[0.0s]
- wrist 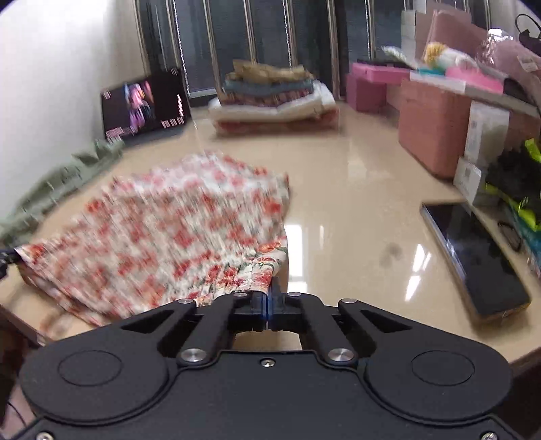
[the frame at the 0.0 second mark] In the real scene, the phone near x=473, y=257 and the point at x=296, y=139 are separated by 373 millimetres, point to point.
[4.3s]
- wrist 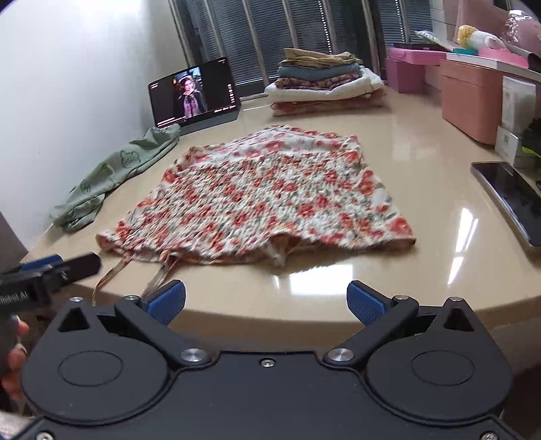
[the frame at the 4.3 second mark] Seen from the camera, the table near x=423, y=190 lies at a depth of 240 millimetres.
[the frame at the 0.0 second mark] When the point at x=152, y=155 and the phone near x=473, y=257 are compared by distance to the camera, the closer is the phone near x=473, y=257.
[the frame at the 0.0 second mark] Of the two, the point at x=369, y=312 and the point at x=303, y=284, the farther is the point at x=303, y=284.
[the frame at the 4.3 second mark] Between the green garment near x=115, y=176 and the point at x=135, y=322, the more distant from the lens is the green garment near x=115, y=176.
